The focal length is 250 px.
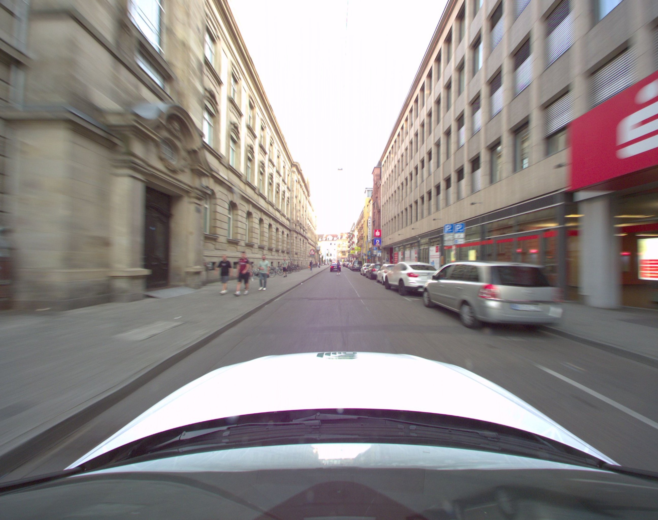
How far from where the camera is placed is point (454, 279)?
6636mm

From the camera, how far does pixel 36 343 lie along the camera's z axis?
4277mm

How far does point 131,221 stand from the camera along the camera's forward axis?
763 cm

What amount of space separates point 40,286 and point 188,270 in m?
4.71

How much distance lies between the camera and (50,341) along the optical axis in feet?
14.2

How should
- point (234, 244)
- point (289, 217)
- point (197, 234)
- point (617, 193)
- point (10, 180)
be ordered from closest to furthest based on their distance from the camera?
point (10, 180) < point (617, 193) < point (197, 234) < point (234, 244) < point (289, 217)

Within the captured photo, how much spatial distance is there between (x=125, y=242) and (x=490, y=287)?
10.1 meters

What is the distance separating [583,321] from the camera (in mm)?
6092

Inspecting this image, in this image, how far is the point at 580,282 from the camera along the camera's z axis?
811cm

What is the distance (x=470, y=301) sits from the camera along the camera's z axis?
5685 mm

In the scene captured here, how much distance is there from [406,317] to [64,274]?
29.4ft

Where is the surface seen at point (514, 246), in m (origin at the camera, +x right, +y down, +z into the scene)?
(9.81, -0.62, 13.34)

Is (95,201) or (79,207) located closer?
(79,207)

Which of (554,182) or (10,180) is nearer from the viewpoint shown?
(10,180)

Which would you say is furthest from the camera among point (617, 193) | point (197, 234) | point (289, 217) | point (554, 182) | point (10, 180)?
point (289, 217)

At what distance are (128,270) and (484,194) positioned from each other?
620 inches

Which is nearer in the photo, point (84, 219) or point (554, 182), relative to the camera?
point (84, 219)

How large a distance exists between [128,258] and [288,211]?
106ft

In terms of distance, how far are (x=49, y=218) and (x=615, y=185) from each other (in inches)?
584

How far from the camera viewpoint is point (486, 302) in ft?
17.3

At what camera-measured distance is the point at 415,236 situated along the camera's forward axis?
23.9 meters

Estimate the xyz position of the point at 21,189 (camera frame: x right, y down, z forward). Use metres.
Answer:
(-8.01, -1.75, 6.33)

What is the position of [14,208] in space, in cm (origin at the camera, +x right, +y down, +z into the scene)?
(-820, -127, 632)
